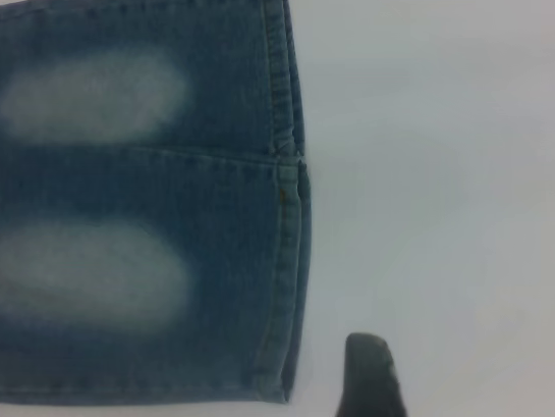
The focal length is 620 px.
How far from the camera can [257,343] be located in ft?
1.405

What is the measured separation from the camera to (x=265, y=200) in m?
0.467

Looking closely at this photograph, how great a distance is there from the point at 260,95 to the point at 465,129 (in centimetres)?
16.5

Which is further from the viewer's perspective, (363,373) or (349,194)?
(349,194)

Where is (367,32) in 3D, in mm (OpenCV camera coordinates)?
(75, -147, 520)

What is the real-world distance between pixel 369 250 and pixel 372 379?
1.155ft

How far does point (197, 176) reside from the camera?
475 mm

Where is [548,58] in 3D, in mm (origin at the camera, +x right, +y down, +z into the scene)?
(211, -117, 488)

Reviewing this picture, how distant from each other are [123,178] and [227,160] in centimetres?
8.1

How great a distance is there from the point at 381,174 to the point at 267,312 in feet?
0.446

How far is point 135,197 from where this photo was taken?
474 mm

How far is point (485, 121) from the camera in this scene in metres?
0.476

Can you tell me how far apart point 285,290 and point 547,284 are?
0.179 metres

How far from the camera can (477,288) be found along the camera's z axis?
1.418 ft

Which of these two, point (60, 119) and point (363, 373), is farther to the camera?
point (60, 119)

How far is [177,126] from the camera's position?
50.8cm

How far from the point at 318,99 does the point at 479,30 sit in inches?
5.55

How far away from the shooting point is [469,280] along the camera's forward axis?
1.426 feet

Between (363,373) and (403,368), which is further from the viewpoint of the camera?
(403,368)

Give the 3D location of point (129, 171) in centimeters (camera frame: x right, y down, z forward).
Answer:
(-11.4, -2.8, 47.7)

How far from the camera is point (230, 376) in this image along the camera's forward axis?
0.425m
